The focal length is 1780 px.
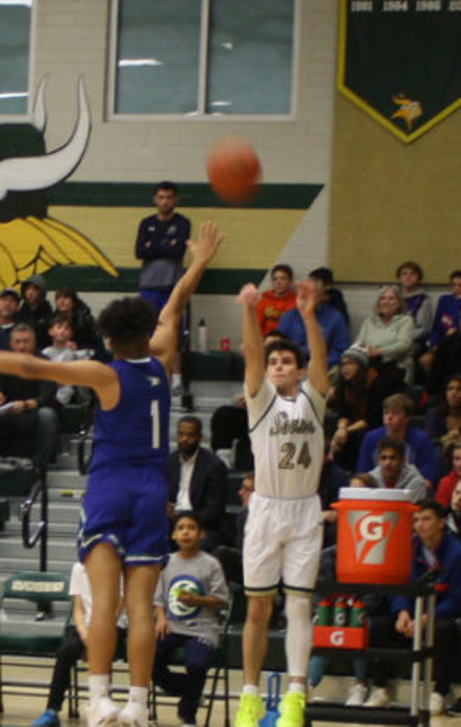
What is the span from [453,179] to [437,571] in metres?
7.82

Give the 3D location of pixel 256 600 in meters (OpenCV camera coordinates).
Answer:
(0.14, 1.32, 9.85)

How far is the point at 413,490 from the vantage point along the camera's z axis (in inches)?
529

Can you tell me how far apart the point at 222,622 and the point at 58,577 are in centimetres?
130

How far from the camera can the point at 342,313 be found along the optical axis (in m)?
18.4

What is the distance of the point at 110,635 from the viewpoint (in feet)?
26.6

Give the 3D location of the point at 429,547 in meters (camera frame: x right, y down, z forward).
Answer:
(1.42, 1.31, 12.56)

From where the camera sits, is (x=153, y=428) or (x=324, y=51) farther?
(x=324, y=51)

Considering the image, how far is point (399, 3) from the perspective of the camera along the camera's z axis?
19.6 meters

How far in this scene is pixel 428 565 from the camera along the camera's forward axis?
491 inches

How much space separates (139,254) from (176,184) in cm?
174

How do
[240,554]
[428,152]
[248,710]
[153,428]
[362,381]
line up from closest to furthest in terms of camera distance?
[153,428] → [248,710] → [240,554] → [362,381] → [428,152]

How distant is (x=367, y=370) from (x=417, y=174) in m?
4.08

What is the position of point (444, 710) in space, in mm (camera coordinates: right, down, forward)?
(1517, 2459, 12463)

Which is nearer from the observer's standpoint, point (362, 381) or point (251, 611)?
point (251, 611)

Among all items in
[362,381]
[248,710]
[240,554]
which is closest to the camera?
[248,710]

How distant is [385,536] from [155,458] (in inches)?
114

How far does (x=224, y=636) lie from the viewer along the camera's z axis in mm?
11715

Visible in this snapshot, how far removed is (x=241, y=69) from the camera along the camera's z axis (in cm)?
2027

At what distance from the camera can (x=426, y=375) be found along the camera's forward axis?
1676 cm

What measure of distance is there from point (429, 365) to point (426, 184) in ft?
10.8

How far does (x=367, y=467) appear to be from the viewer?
46.2 ft

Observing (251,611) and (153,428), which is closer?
(153,428)
